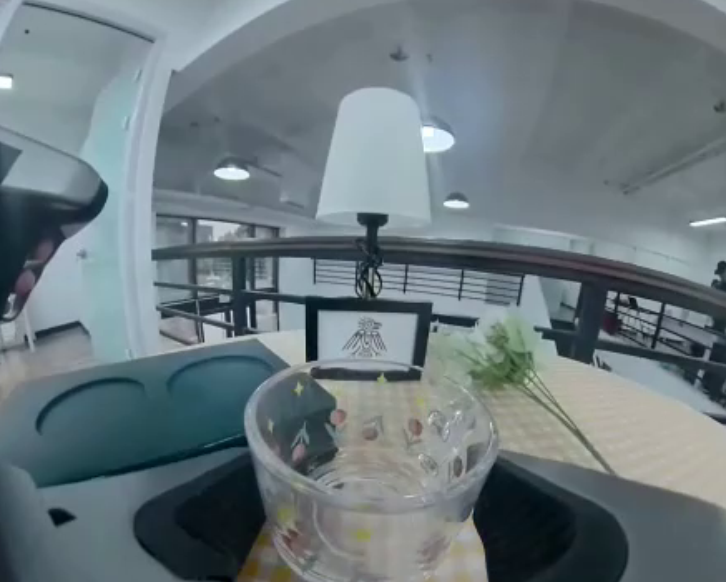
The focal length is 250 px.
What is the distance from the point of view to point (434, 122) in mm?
2022

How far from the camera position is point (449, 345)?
0.282 metres

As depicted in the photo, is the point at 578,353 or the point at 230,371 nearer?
the point at 230,371

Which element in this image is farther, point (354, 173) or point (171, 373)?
point (354, 173)

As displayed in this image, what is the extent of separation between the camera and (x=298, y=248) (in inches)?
34.93

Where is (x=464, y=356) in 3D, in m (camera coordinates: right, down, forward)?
(0.119, 0.075, 0.274)

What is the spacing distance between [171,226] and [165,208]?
52.5cm

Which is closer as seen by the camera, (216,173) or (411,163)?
(411,163)

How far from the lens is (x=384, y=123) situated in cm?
28.6

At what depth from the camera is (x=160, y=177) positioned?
126.83 inches

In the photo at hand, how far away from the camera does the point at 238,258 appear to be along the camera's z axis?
106.7cm

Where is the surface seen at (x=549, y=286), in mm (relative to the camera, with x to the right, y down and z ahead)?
(4067, -209, 4761)

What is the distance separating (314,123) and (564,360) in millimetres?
4315

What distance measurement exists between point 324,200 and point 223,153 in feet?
15.267

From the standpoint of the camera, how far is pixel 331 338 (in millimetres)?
292

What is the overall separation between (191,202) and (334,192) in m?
4.796

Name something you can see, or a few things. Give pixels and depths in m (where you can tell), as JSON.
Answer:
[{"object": "lamp", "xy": [376, 160], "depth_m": 0.284}, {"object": "green flower sprig", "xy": [514, 355], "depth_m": 0.273}, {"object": "cup", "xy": [372, 469]}, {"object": "tray", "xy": [113, 408]}]

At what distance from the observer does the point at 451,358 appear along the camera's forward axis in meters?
0.280
